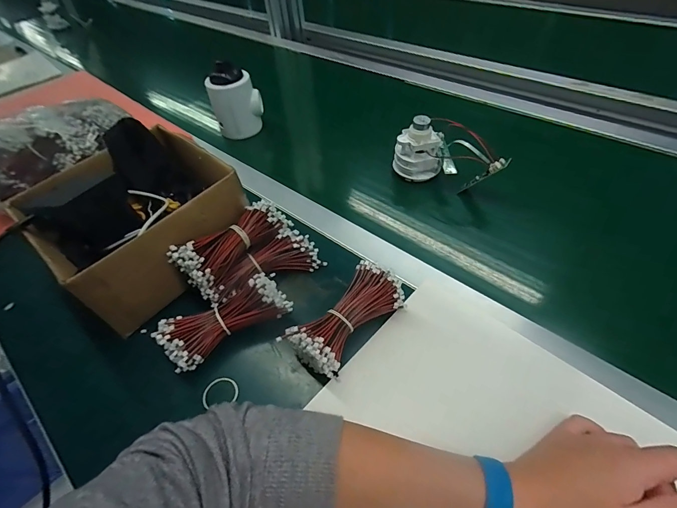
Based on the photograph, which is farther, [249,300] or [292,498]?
[249,300]

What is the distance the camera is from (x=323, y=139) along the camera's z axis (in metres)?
1.313

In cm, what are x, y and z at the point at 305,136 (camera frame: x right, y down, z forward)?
(-11.4, -41.7, 123.8)

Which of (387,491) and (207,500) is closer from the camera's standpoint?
(207,500)

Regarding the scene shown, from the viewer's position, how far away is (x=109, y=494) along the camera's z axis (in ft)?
0.624

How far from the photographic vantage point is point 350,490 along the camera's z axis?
0.265 meters

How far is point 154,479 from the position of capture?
0.205 m

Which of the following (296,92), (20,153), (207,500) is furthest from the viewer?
(296,92)

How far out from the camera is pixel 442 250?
44.3 cm

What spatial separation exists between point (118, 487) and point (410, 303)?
0.293 metres

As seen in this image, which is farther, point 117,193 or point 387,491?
point 117,193

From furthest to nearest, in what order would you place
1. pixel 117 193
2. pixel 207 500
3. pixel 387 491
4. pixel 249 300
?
pixel 117 193, pixel 249 300, pixel 387 491, pixel 207 500

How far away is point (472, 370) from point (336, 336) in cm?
16.7

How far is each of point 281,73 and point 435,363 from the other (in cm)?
99.3

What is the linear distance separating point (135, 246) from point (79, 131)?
0.329 metres

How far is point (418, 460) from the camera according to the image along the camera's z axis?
0.271m

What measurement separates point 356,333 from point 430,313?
0.090m

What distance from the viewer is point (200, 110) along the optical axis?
752 mm

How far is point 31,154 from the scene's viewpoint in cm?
51.0

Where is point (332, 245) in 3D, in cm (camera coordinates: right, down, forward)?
(-0.6, -1.1, 43.4)

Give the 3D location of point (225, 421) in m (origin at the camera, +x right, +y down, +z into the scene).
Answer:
(-0.082, 0.123, 0.257)

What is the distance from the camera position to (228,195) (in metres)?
0.402

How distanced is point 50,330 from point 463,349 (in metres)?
0.488
